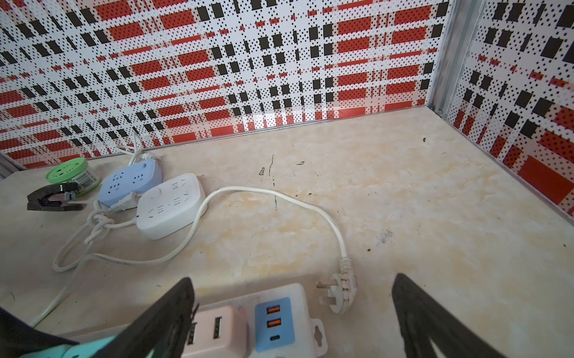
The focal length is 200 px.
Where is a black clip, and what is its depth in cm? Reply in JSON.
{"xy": [52, 200], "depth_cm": 38.4}
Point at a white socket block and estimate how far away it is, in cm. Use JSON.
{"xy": [168, 205], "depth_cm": 31.1}
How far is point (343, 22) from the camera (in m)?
0.419
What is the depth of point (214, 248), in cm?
28.0
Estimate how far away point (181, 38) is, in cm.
43.4
